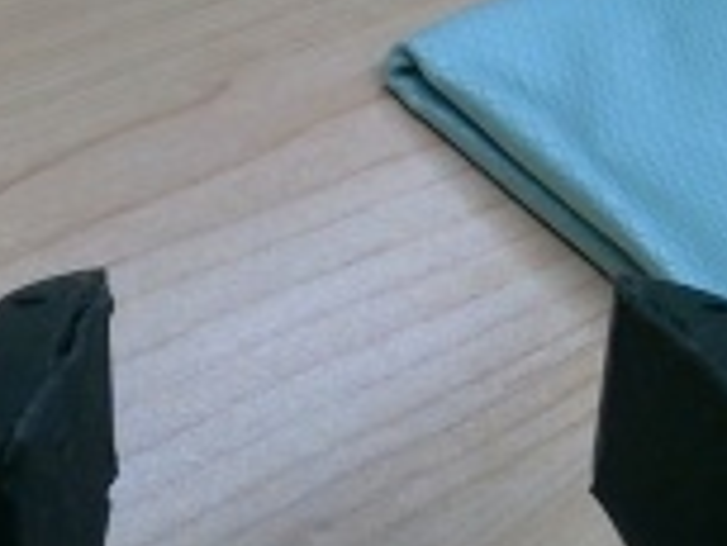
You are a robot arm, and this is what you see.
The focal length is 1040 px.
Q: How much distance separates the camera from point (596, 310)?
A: 169 millimeters
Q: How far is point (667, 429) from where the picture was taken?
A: 89 millimeters
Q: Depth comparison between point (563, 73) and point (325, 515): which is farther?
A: point (563, 73)
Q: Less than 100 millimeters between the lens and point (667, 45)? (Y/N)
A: N
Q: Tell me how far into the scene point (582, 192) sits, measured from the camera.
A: 170 millimeters
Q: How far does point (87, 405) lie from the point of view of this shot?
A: 82 millimeters
